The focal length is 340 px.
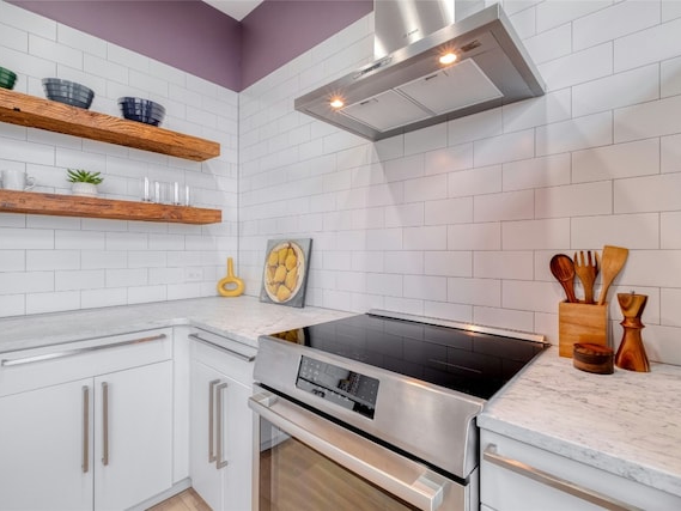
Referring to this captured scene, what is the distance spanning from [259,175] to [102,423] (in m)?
1.61

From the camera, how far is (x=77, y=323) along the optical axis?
1538 mm

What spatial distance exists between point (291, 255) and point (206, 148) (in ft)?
2.83

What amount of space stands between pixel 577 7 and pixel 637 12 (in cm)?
17

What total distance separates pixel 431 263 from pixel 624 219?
2.16ft

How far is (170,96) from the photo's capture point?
2243mm

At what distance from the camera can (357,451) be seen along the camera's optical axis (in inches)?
32.9

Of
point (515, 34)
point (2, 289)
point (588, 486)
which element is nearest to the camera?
point (588, 486)

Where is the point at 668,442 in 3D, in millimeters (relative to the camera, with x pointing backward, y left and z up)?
(-546, -548, -312)

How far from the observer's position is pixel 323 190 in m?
1.89

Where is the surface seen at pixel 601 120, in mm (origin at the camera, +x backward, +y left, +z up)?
(-1039, -826, 428)

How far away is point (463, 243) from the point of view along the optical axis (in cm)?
133

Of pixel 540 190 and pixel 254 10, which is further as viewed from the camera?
pixel 254 10

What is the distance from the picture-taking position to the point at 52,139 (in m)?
1.80

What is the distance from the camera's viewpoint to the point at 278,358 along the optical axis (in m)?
1.10

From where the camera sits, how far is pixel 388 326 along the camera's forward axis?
1.40 m

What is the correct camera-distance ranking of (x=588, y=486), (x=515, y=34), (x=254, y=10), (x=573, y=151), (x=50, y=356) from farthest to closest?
(x=254, y=10)
(x=50, y=356)
(x=573, y=151)
(x=515, y=34)
(x=588, y=486)

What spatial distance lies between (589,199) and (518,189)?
218 mm

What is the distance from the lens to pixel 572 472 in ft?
1.88

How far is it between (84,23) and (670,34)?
2635mm

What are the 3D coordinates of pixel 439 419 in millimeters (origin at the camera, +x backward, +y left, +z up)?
(-699, -210, -344)

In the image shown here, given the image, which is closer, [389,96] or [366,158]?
[389,96]

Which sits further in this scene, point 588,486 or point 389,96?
point 389,96
